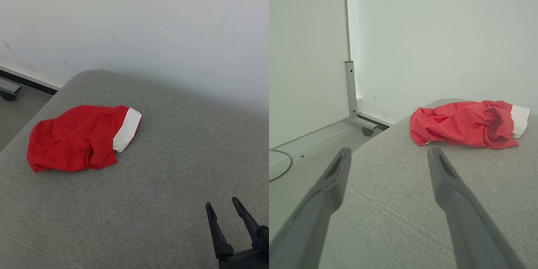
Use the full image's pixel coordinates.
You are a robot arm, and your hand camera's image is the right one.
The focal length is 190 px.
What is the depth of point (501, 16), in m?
0.604
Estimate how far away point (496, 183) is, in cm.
28.1
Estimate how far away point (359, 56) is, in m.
1.004
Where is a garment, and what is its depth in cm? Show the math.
Position in the image: (463, 123)
Endpoints: (410, 128), (513, 124)
Size in pixels = √((513 − 410)² + (128 − 124)²) = 103 px
Physical size ≈ 18.0 cm
Distance = focal length × physical size ÷ size in pixels = 190 × 18.0 ÷ 103 = 33.2 cm
